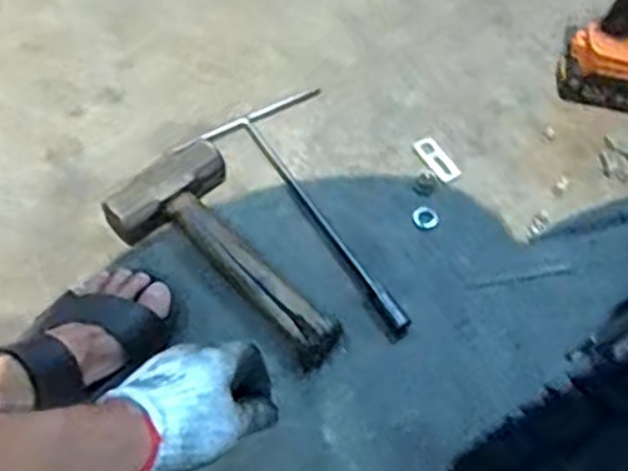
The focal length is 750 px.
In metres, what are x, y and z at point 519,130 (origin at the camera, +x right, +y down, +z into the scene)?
(0.241, -0.122, 0.877)

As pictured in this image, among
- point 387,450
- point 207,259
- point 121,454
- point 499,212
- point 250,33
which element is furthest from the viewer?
point 250,33

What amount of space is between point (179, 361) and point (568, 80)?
2.009ft

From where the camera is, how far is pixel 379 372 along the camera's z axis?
70.1 centimetres

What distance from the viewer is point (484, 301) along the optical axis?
74.9 centimetres

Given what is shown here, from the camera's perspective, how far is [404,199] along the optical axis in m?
0.810

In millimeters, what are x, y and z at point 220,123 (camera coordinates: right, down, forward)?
(-104, -125, 842)

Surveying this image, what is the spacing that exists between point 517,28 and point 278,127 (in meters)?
0.378

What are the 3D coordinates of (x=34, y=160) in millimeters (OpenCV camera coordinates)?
(-296, -79, 799)

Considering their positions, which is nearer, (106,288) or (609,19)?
(106,288)

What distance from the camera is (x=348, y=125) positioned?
2.811ft

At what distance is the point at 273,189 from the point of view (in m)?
0.810

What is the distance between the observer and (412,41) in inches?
36.73

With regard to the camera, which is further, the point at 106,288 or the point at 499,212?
the point at 499,212

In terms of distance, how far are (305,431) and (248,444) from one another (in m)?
0.052

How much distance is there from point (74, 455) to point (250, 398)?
0.532 feet

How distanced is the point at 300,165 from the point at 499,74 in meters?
0.293

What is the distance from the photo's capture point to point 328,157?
32.81 inches

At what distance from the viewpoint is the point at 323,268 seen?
76.0cm

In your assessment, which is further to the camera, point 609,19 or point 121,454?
point 609,19

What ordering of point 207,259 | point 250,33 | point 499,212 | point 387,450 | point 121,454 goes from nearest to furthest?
point 121,454 → point 387,450 → point 207,259 → point 499,212 → point 250,33

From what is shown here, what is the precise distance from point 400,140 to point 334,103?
89 mm

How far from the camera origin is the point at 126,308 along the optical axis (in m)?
0.677
